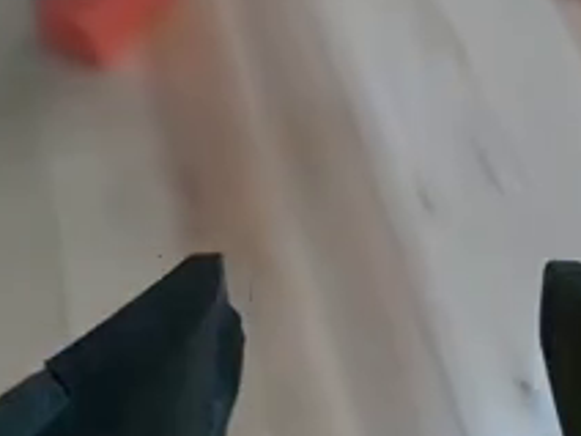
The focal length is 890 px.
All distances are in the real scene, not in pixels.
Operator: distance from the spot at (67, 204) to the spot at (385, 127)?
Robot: My estimate is 5 in.
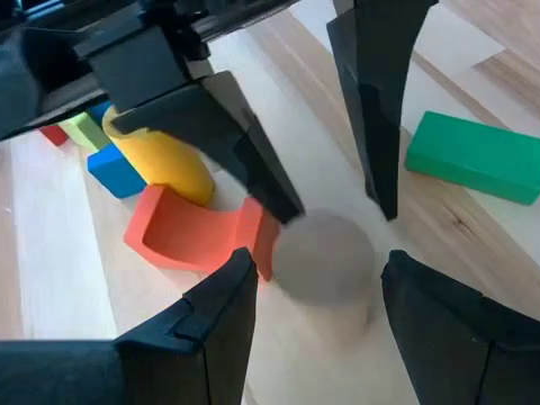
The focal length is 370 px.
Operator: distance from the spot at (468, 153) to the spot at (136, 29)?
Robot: My estimate is 6 in.
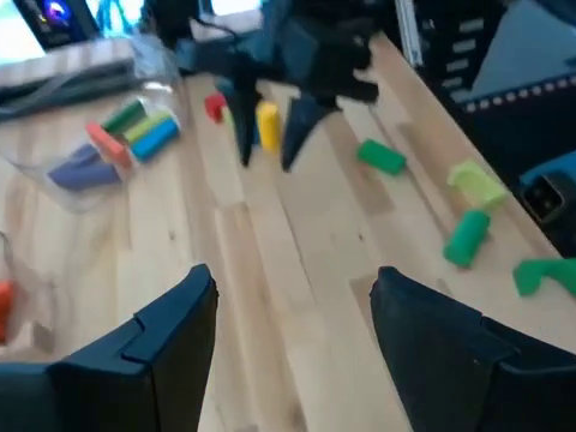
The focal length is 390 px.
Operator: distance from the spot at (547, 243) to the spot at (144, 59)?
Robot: My estimate is 25 in.
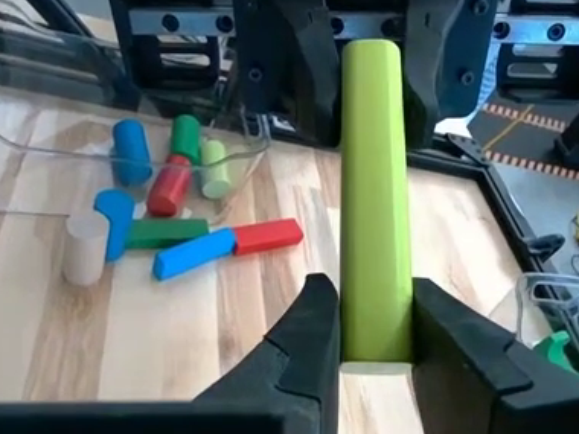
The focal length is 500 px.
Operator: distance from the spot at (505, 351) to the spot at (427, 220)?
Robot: My estimate is 23 in.
